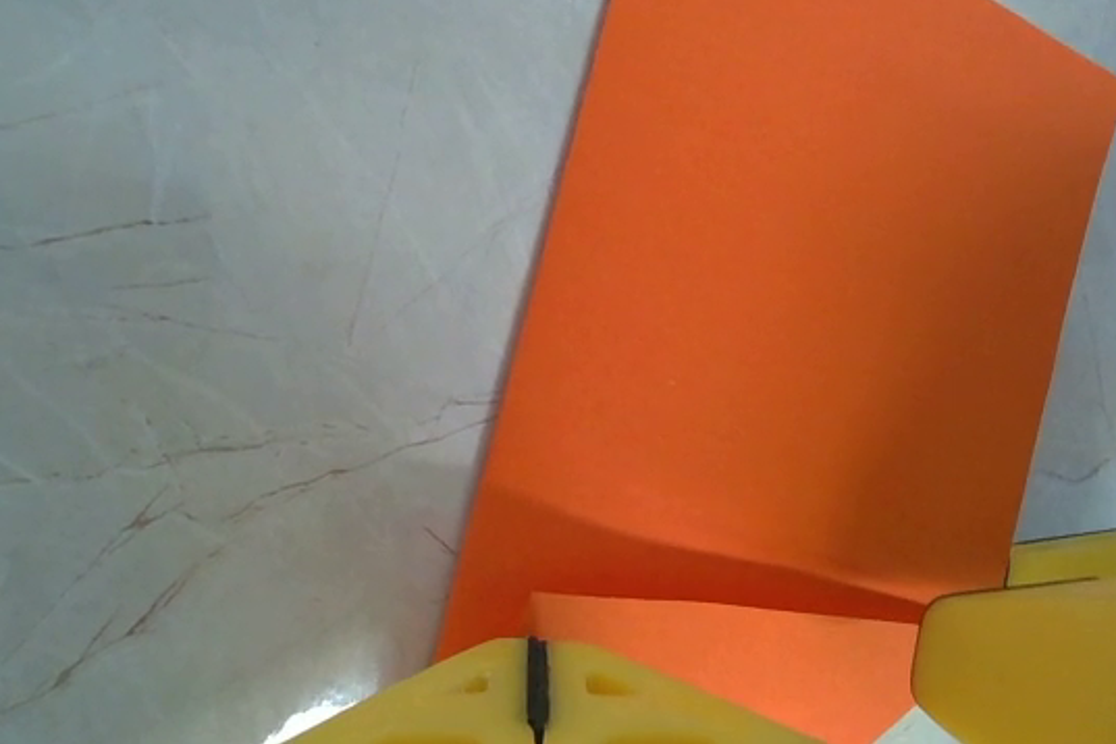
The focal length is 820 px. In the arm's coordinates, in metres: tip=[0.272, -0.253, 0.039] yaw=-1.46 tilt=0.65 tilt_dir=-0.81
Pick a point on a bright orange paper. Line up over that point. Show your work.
Bright orange paper: pixel (778, 383)
Going straight down, the gripper lands at: (459, 629)
Gap right in the image ≈ 0.055 m
Gap up in the image ≈ 0.031 m
Image right, in the arm's axes = (cos(yaw), sin(yaw)) = (cos(-1.46), sin(-1.46)) = (0.111, -0.994)
Image up, in the arm's axes = (-sin(yaw), cos(yaw)) = (0.994, 0.111)
Move = gap right × image right + gap up × image up = 0.055 × (0.111, -0.994) + 0.031 × (0.994, 0.111) = (0.037, -0.051) m
Target = tip + move = (0.272, -0.253) + (0.037, -0.051) = (0.309, -0.304) m
Distance to move = √(0.037² + (-0.051)²) = 0.063 m
Already lined up (within 0.02 m)? 0.063 ≥ 0.02, so no
